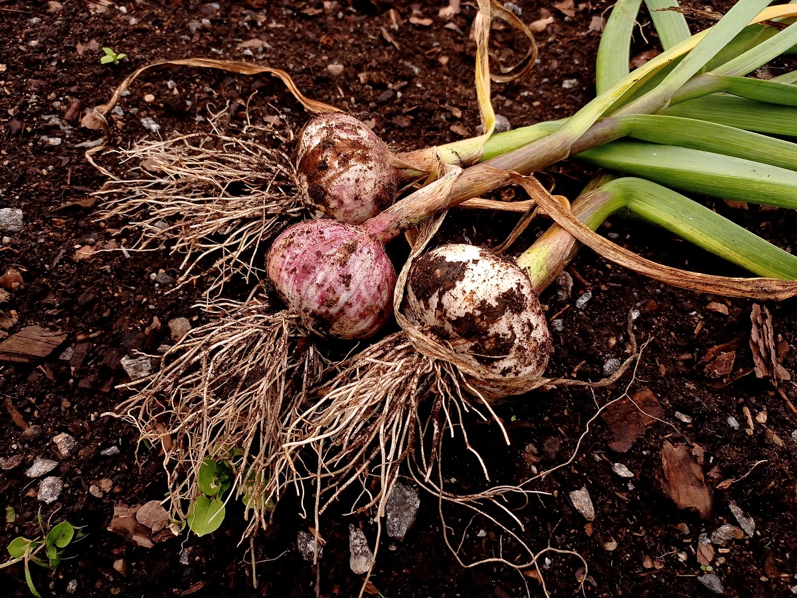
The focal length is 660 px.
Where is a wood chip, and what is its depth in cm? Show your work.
Location: (684, 479)
Opposite edges: (664, 443), (705, 517)
Apparent size = sqrt((705 - 664)^2 + (517 - 443)^2) = 85 px
Actual size: about 3.0 cm
Depth = focal length * actual size / apparent size = 660 * 3.0 / 85 = 23.3 cm
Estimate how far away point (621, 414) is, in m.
0.251
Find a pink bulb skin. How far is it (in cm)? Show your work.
Location: (333, 276)
Opposite edges: (277, 236), (389, 316)
Apparent size = sqrt((389 - 277)^2 + (316 - 236)^2) = 138 px
Actual size: about 4.8 cm
Depth = focal length * actual size / apparent size = 660 * 4.8 / 138 = 23.0 cm
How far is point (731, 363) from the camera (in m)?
0.259
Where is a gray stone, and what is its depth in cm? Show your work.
Location: (401, 510)
Opposite edges: (396, 539), (406, 486)
Apparent size = sqrt((406 - 396)^2 + (539 - 486)^2) = 54 px
Actual size: about 1.9 cm
Depth = focal length * actual size / apparent size = 660 * 1.9 / 54 = 23.2 cm
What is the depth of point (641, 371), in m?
0.260
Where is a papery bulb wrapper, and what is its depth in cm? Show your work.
Location: (479, 309)
Opposite edges: (416, 260), (546, 360)
Apparent size = sqrt((546 - 416)^2 + (360 - 260)^2) = 164 px
Actual size: about 5.5 cm
Depth = focal length * actual size / apparent size = 660 * 5.5 / 164 = 22.1 cm
